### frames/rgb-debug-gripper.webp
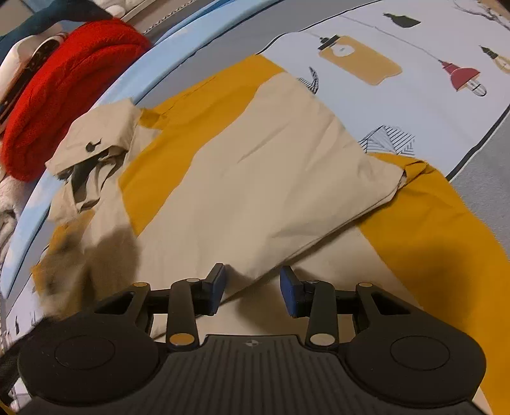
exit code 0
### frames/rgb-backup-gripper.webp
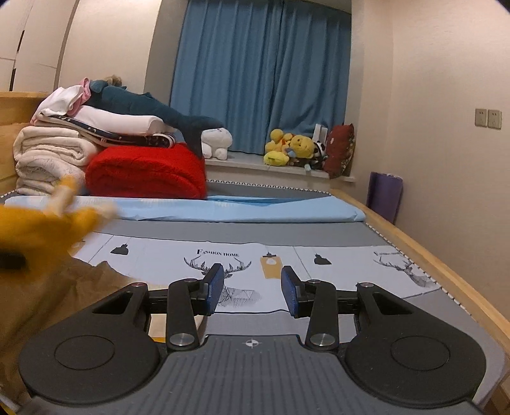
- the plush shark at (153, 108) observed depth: 105.4 cm
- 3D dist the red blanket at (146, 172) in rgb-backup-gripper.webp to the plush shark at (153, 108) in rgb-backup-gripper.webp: 38.7 cm
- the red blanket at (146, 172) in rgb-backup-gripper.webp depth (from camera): 92.5 cm
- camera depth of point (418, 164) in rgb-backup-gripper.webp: 114.5 cm
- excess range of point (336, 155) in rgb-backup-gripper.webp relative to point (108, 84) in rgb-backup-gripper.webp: 48.0 cm
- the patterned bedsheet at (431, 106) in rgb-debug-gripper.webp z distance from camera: 17.9 cm
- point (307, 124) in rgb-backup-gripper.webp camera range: 211.9 cm
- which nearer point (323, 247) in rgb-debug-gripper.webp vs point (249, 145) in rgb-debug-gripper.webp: point (323, 247) in rgb-debug-gripper.webp
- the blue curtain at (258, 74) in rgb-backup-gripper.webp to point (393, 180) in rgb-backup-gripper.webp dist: 148.7 cm
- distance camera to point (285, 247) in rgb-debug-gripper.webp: 16.1 cm
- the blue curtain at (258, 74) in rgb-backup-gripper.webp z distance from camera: 190.9 cm
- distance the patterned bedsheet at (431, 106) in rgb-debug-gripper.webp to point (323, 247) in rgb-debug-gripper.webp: 19.2 cm
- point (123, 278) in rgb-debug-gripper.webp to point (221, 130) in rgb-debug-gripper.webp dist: 18.3 cm
